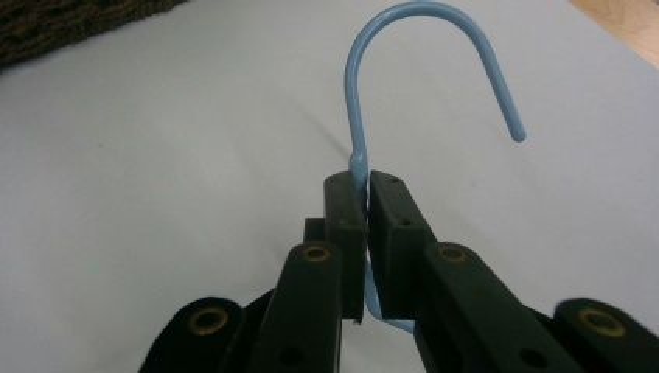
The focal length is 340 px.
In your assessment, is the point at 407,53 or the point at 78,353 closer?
the point at 78,353

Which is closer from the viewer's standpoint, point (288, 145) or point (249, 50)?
point (288, 145)

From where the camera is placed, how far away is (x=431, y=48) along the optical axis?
8.66 inches

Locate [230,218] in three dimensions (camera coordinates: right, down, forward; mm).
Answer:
(-50, 16, 171)

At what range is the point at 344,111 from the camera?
0.652ft

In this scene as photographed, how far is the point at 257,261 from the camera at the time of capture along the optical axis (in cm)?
16.5

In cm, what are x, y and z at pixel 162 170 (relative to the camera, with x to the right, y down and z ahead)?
(-8.8, -0.8, 17.7)

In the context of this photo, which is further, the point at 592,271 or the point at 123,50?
the point at 123,50

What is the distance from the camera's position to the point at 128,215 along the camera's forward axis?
16.8cm

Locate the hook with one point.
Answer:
[350,86]

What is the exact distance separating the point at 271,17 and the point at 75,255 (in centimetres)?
17.5

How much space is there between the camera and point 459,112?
20.4 centimetres

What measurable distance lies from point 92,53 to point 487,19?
0.837ft

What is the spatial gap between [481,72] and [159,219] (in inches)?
8.23

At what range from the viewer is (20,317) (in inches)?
5.84

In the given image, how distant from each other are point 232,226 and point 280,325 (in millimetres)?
126

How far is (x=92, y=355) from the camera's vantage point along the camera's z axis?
0.477 feet

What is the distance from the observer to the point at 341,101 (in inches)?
7.90
